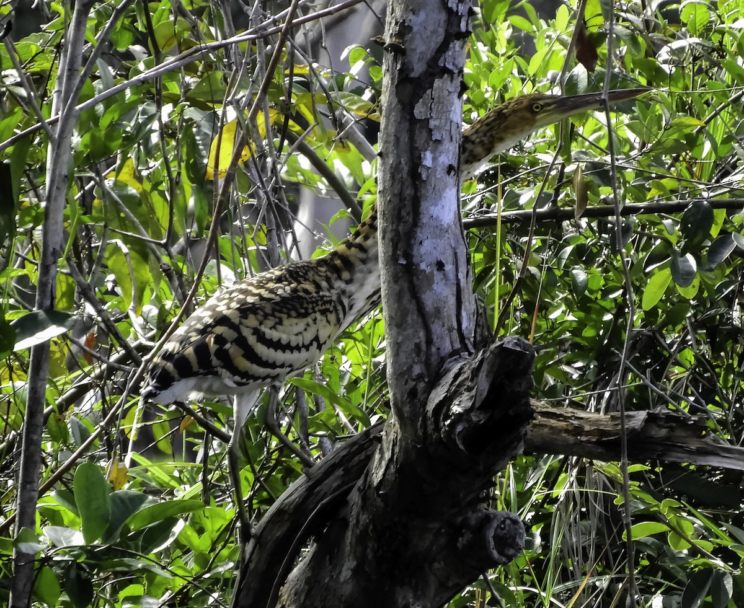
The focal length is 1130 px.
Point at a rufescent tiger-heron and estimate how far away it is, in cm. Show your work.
Pixel: (316, 289)
Opposite edges: (152, 401), (636, 88)
Span in the image = sqrt((636 - 152)^2 + (401 - 88)^2) = 576 px
Actual span: about 65.2 cm
Depth = focal length * actual span / span in the image = 1130 * 65.2 / 576 = 127.9 cm
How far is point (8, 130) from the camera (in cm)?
97.8
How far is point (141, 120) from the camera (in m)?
1.082
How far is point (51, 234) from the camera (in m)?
0.958
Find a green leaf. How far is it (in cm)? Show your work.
Pixel: (332, 398)
Opposite edges: (290, 378), (371, 422)
Span in the image = sqrt((371 - 290)^2 + (422 - 378)^2) = 92 px
Actual span: about 9.0 cm
Depth = focal length * actual span / span in the image = 1130 * 9.0 / 92 = 110.5 cm
